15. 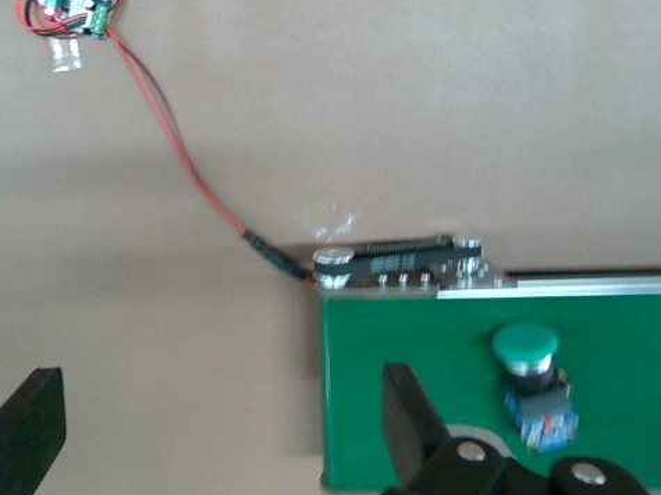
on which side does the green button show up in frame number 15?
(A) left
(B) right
B
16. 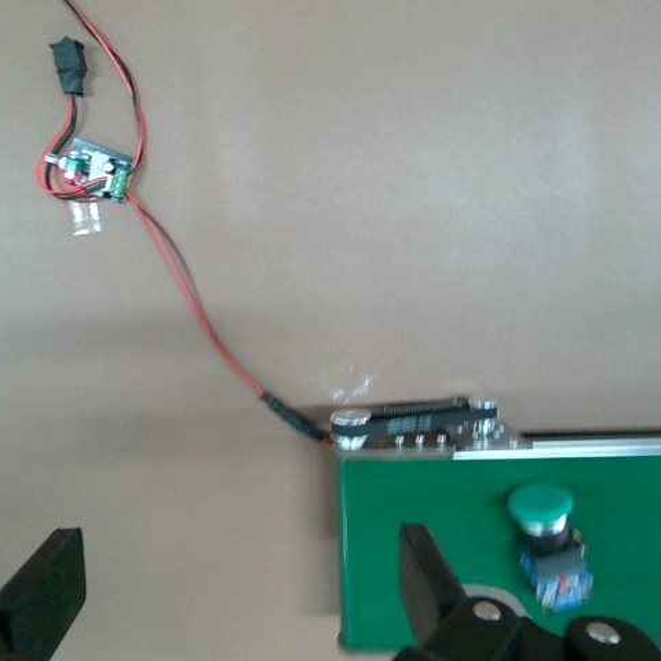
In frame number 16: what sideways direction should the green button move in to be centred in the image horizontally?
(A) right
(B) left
B
